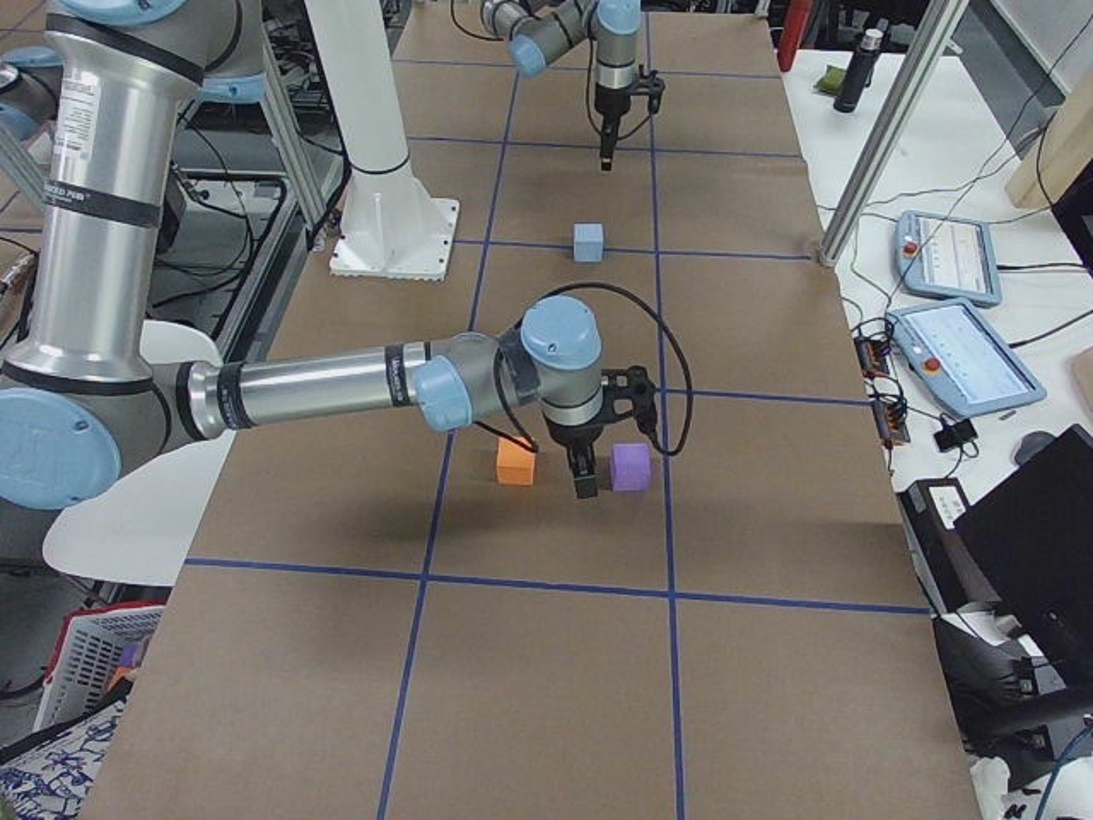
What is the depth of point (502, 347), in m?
0.64
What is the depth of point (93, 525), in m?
1.48
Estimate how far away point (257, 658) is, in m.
0.95
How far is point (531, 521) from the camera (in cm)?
107.2
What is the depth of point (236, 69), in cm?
65.3
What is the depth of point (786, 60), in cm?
209.5
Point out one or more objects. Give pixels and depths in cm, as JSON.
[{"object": "red fire extinguisher", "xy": [794, 26], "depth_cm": 200.2}, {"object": "purple foam block", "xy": [631, 462], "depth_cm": 107.3}, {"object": "small electronics board", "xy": [887, 398], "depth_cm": 130.1}, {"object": "white chair", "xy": [139, 527], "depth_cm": 148.1}, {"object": "orange foam block", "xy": [514, 463], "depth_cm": 107.0}, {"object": "black laptop", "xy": [1032, 537], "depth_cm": 86.5}]
